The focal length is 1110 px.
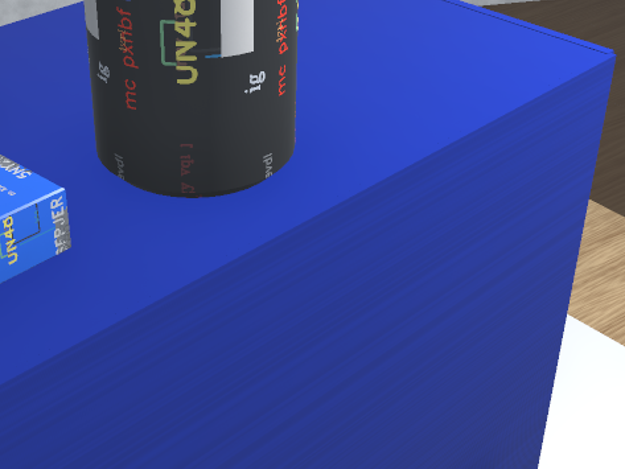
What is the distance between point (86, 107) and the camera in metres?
0.53

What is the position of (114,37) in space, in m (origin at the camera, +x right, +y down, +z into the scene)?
(-0.077, -0.076, 0.428)

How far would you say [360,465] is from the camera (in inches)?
22.45

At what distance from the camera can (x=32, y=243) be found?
0.41 m

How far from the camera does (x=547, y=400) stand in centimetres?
73.0

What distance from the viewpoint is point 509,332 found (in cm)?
64.2

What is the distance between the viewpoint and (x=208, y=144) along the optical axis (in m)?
0.44

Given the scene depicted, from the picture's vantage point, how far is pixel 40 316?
0.39 meters

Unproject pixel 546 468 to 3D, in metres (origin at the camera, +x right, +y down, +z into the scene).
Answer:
(0.168, 0.169, 0.807)

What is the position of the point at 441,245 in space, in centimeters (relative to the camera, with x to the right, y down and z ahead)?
(6.3, 0.5, 54.3)

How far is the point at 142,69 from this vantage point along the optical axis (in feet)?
1.41

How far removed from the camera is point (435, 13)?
0.65 m
